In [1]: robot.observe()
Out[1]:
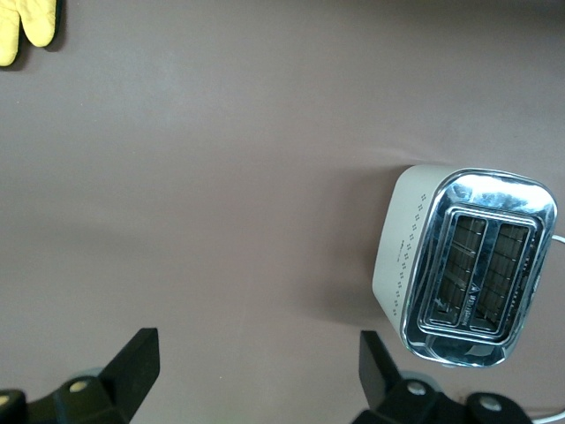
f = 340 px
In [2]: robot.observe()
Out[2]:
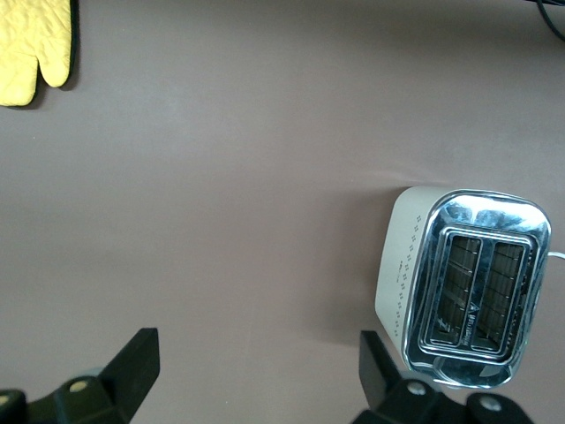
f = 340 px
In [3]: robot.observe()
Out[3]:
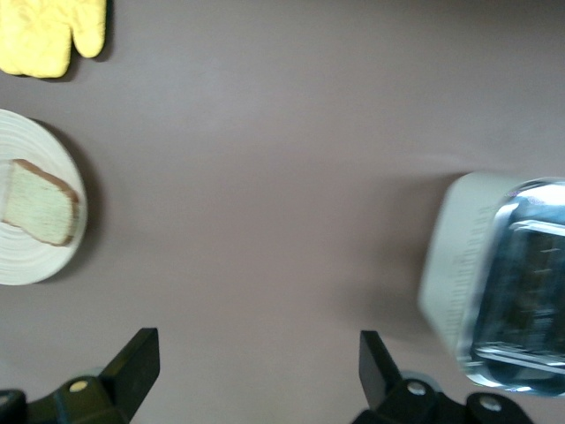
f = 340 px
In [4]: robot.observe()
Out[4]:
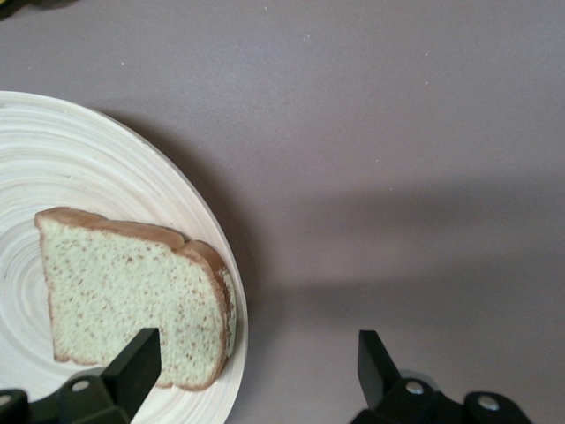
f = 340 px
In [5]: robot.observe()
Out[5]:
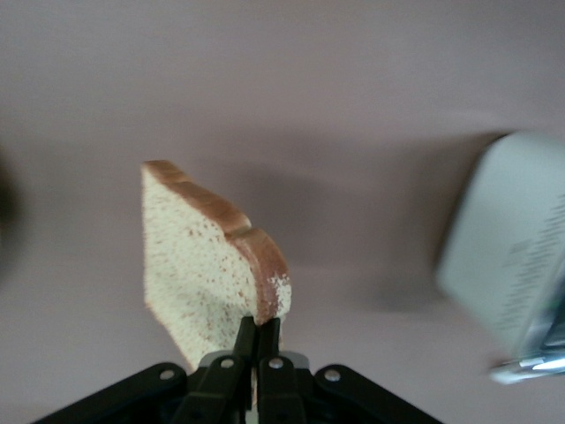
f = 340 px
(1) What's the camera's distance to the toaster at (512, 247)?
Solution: ~380 millimeters.
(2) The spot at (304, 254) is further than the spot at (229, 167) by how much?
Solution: ~65 millimeters.
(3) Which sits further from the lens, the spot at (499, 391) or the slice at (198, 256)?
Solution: The spot at (499, 391).
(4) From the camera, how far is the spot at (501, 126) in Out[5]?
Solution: ~449 millimeters.
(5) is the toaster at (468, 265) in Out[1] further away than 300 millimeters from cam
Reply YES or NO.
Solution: YES.
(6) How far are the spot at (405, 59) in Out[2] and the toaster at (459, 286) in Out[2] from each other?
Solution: ~367 millimeters.
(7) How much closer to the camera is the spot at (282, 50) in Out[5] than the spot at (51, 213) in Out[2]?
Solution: 241 millimeters.
